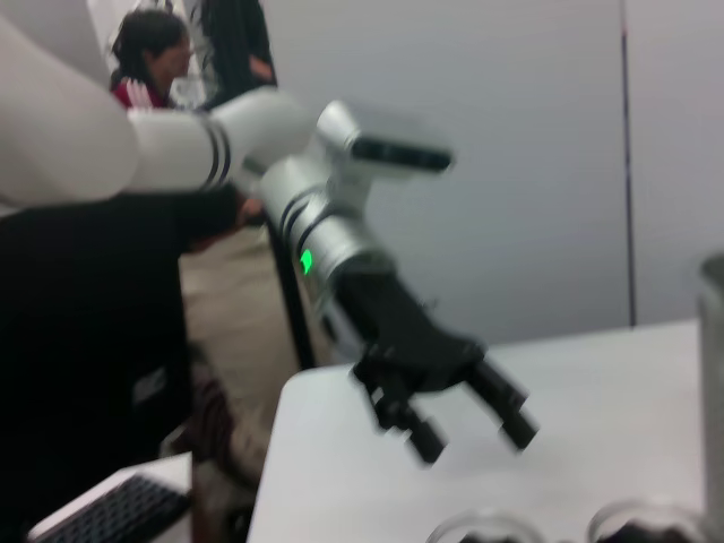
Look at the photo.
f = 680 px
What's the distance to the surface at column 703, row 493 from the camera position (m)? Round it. 0.48 metres.
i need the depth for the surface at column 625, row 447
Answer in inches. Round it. 22 inches.
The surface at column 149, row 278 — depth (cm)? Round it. 82 centimetres.
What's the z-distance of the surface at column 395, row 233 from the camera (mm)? 840 millimetres.
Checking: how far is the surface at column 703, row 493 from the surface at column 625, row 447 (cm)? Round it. 7 centimetres.
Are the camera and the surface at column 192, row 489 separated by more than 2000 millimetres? No.
